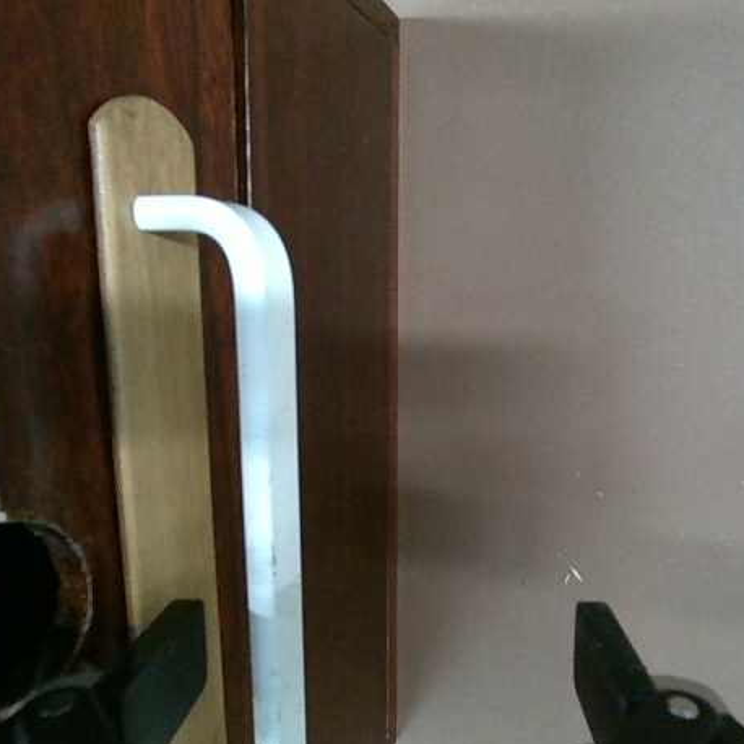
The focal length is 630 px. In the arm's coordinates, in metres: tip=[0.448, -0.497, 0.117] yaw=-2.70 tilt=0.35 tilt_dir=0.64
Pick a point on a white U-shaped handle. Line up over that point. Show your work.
White U-shaped handle: pixel (252, 244)
Where the gripper would land: (502, 491)
Error right in the picture ≈ -0.016 m
Error up in the picture ≈ 0.098 m
Picture right, in the arm's axes = (cos(yaw), sin(yaw)) = (cos(-2.70), sin(-2.70)) = (-0.904, -0.427)
Picture up, in the arm's axes = (-sin(yaw), cos(yaw)) = (0.427, -0.904)
Move = error right × picture right + error up × picture up = -0.016 × (-0.904, -0.427) + 0.098 × (0.427, -0.904) = (0.056, -0.082) m
Goal = tip + move = (0.448, -0.497) + (0.056, -0.082) = (0.504, -0.579) m
Distance to move = √(0.056² + (-0.082)²) = 0.099 m
Lined up already (within 0.02 m)? 0.099 ≥ 0.02, so no
